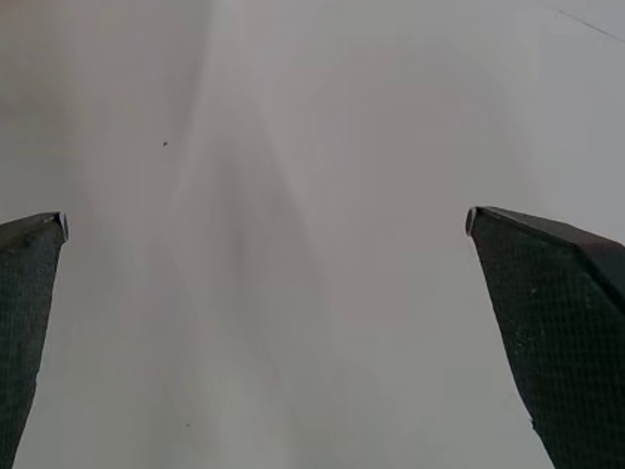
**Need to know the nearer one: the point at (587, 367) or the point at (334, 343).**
point at (587, 367)

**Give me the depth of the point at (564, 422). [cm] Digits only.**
8.1

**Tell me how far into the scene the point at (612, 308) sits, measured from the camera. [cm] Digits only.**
7.2

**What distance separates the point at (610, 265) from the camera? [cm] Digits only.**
7.7

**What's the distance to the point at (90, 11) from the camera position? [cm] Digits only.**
19.4

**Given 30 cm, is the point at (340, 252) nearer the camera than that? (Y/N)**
Y

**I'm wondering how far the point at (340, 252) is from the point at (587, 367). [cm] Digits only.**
9.2

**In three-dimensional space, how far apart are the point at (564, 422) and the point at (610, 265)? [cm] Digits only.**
2.1

